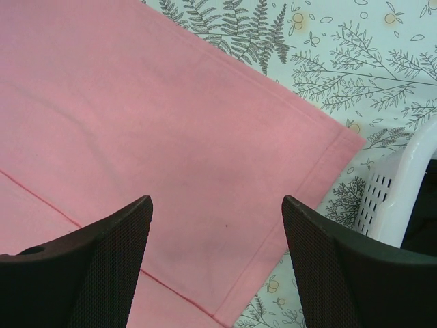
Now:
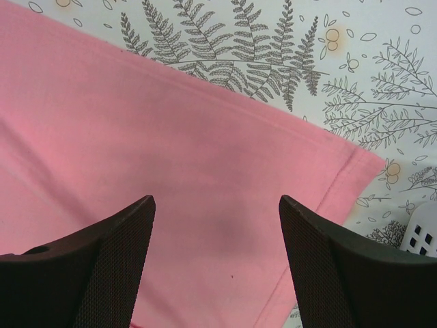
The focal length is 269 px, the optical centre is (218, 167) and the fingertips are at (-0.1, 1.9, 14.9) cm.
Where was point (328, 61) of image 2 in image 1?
[295, 37]
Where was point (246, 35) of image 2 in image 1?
[232, 16]
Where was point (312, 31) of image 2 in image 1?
[282, 14]
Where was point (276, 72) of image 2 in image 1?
[254, 44]
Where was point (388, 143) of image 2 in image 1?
[347, 106]
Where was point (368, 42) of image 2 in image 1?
[326, 24]
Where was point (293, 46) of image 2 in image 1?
[267, 25]
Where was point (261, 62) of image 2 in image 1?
[243, 36]
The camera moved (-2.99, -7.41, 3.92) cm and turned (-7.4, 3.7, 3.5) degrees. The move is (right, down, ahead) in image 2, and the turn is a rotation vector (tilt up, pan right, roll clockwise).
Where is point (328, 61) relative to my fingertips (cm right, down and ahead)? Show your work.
Same point in image 1: (295, 37)
Lens distortion: small
With the camera's turn undone = (295, 37) rotated by (7.4, -3.7, -3.5) degrees = (272, -11)
Parallax in y = -11 - 61 = -72 px
Pixels from centre = -11 - 167 = -178 px
Depth = (focal length * move down - pixels from centre * move ahead) / parallax = (269 * (-7.41) - (-178) * 3.92) / (-72) = (-1993.29 - (-697.76)) / (-72) = -1295.53 / (-72) = 18.0 cm
Right of the camera = (x - centre x) * depth / focal length = (328 - 218) * 18.0 / 269 = 7.4 cm
Down from the camera = (y - centre y) * depth / focal length = (61 - 167) * 18.0 / 269 = -7.1 cm
Offset = (right, down, depth) - fingertips = (7.4, -7.1, 18.0) - (-0.1, 1.9, 14.9) = (7.5, -9.0, 3.1) cm
Between the fingers? no
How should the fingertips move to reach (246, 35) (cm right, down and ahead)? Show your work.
Same point in image 1: (232, 16)
Lens distortion: small
With the camera's turn undone = (232, 16) rotated by (7.4, -3.7, -3.5) degrees = (204, -34)
Parallax in y = -34 - 35 = -69 px
Pixels from centre = -34 - 167 = -201 px
Depth = (focal length * move down - pixels from centre * move ahead) / parallax = (269 * (-7.41) - (-201) * 3.92) / (-69) = (-1993.29 - (-787.92)) / (-69) = -1205.37 / (-69) = 17.5 cm
Right of the camera = (x - centre x) * depth / focal length = (246 - 218) * 17.5 / 269 = 1.8 cm
Down from the camera = (y - centre y) * depth / focal length = (35 - 167) * 17.5 / 269 = -8.6 cm
Offset = (right, down, depth) - fingertips = (1.8, -8.6, 17.5) - (-0.1, 1.9, 14.9) = (1.9, -10.5, 2.6) cm
Between the fingers? no
